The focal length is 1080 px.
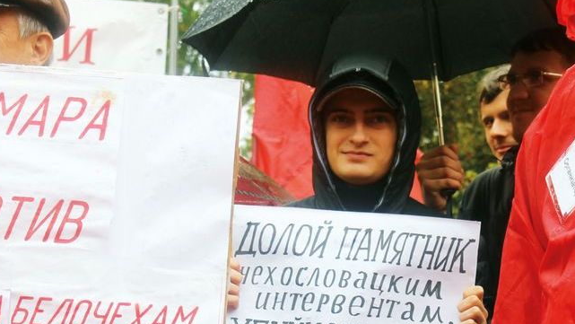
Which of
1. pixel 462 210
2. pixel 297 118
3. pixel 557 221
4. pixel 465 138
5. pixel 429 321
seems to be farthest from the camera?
pixel 465 138

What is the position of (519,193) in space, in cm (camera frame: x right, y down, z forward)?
(61, 8, 281)

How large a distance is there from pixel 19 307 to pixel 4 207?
0.24m

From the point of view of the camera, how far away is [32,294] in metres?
2.54

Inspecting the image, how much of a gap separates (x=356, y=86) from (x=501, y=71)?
5.47 feet

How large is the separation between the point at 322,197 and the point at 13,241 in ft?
3.99

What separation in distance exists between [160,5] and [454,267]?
2.80 meters

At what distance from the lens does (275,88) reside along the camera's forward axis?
737 centimetres

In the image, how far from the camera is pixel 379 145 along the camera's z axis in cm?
347

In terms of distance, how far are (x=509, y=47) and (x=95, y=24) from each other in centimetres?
213

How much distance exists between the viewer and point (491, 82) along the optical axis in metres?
5.12

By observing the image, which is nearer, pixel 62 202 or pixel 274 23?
pixel 62 202

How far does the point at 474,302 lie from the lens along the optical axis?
3063 millimetres

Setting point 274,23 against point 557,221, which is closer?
point 557,221

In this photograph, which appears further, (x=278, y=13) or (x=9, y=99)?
(x=278, y=13)

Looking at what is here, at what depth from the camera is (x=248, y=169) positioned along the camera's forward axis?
4307 millimetres

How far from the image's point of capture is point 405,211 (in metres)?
3.44

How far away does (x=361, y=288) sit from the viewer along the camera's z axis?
10.3ft

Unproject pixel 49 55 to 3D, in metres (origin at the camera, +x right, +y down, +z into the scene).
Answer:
(-0.70, -0.31, 3.19)

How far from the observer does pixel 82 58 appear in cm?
531

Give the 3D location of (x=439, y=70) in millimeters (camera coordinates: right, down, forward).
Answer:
(612, -367, 4328)

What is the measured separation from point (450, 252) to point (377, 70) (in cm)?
70

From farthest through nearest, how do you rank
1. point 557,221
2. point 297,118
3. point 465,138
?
1. point 465,138
2. point 297,118
3. point 557,221
